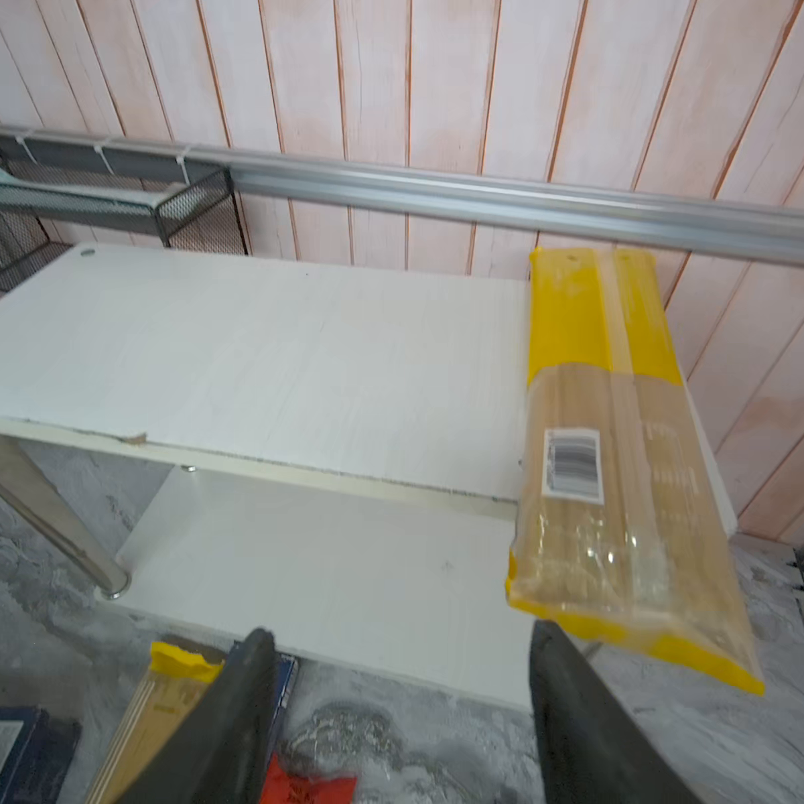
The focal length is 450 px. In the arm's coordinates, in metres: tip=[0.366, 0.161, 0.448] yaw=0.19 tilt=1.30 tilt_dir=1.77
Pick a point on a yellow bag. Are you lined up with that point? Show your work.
Yellow bag: pixel (621, 565)
Going straight down, the gripper lands at: (397, 752)
Gap right in the picture: about 0.085 m
Gap up in the picture: about 0.048 m
Picture right, in the arm's axes = (cos(yaw), sin(yaw)) = (cos(0.19), sin(0.19)) = (0.982, 0.189)
Picture up, in the arm's axes = (-sin(yaw), cos(yaw)) = (-0.189, 0.982)
Move = gap right * picture right + gap up * picture up = 0.085 * (0.982, 0.189) + 0.048 * (-0.189, 0.982) = (0.074, 0.063) m
Goal = tip + move = (0.366, 0.161) + (0.074, 0.063) = (0.440, 0.224) m
Length of the move = sqrt(0.074^2 + 0.063^2) = 0.097 m
Lined up (within 0.02 m)? 0.097 >= 0.02, so no
